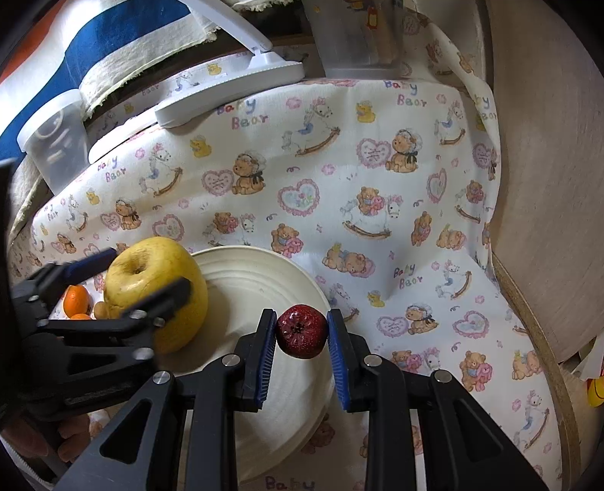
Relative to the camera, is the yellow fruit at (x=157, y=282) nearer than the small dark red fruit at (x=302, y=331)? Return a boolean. false
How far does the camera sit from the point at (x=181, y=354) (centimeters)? 15.3 cm
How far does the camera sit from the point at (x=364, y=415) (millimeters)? 119 mm
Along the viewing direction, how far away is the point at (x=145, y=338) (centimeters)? 8.3 cm
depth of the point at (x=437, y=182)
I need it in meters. 0.182 m
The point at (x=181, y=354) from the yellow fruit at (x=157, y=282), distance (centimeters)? 6.8 cm
